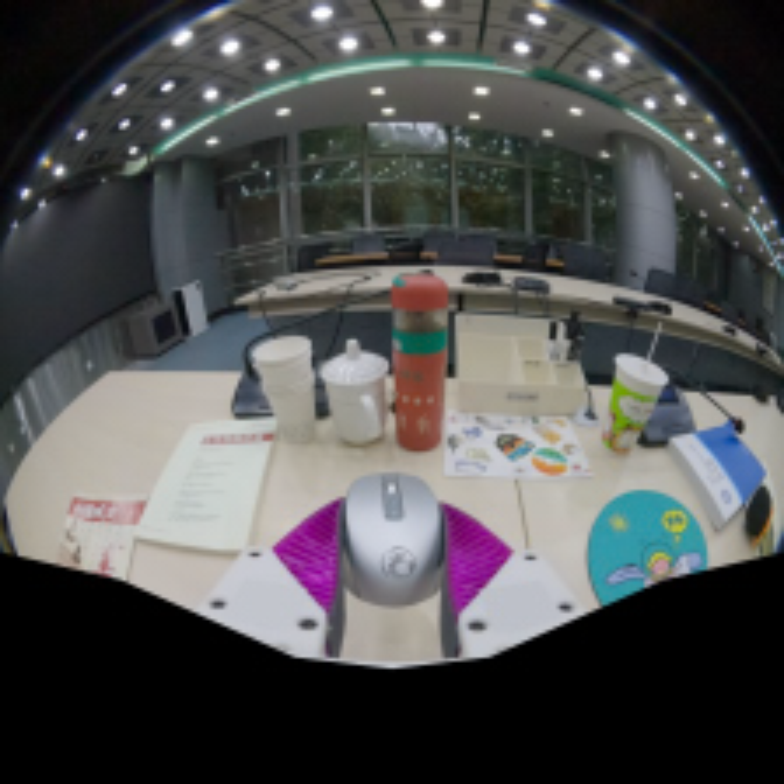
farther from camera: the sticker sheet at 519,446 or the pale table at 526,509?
Comparing how far the sticker sheet at 519,446 and the pale table at 526,509 are from the camera, the farther is the sticker sheet.

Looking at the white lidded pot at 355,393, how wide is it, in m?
Edge to edge, the white lidded pot at 355,393 spans 0.071m.

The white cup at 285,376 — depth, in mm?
The depth of the white cup at 285,376 is 377mm.

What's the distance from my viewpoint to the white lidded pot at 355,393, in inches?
The white lidded pot at 355,393 appears at a camera distance of 14.6in.

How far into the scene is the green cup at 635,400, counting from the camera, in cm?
The camera is separated from the green cup at 635,400 by 30.7cm.

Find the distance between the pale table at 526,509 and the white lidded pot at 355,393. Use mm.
The distance separating the pale table at 526,509 and the white lidded pot at 355,393 is roughly 248mm.

